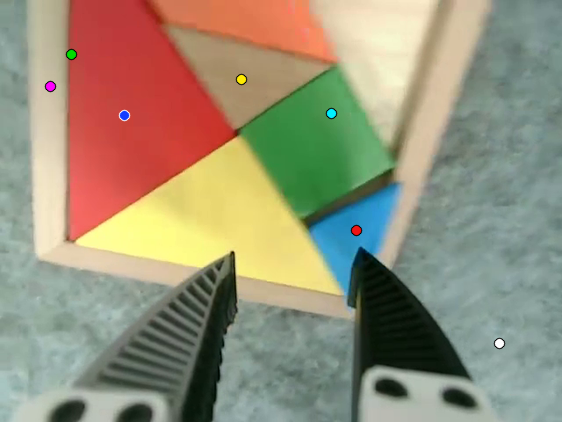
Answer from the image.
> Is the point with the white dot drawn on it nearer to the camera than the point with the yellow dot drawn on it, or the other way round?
point with the yellow dot drawn on it
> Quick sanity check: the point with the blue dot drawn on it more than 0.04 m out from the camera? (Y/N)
Y
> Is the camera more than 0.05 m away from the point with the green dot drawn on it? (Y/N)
Y
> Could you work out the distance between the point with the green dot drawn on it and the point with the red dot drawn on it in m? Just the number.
0.09
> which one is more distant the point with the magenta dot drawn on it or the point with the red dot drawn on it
point with the red dot drawn on it
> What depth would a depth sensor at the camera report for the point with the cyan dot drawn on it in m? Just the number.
0.11
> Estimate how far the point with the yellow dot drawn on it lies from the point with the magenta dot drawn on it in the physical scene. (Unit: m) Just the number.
0.05
